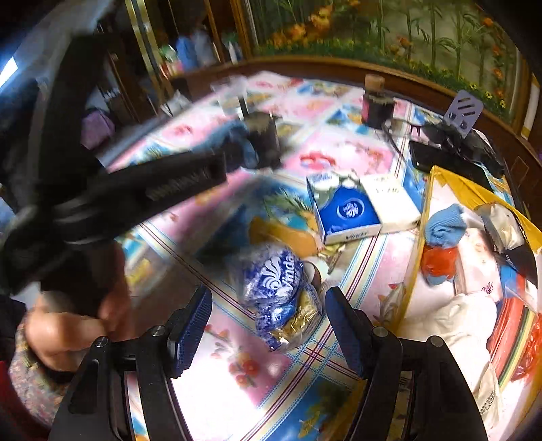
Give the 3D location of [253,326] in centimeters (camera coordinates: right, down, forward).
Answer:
(-1.1, 7.2, 15.1)

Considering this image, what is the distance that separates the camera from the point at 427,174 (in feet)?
0.712

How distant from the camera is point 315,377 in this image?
12.2 cm

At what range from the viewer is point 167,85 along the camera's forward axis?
1.547 m

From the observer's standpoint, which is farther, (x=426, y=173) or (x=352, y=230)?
(x=426, y=173)

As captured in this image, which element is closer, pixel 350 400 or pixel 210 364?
pixel 350 400

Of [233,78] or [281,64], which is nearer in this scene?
[233,78]

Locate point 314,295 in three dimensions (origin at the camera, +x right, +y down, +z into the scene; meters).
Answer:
(0.033, 0.043, 0.140)

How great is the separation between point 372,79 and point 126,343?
40.7cm

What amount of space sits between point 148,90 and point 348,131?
339.5 centimetres

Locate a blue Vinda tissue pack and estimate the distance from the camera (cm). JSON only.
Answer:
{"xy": [274, 275], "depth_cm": 14.2}

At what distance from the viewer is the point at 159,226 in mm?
229

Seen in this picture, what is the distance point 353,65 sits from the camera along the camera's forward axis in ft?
2.600

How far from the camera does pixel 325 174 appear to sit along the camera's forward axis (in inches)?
7.77

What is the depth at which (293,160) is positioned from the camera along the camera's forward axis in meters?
0.259

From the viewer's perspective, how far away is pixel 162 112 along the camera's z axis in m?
1.726

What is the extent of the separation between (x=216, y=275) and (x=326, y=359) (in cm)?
11.7

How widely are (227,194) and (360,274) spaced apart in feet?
0.556
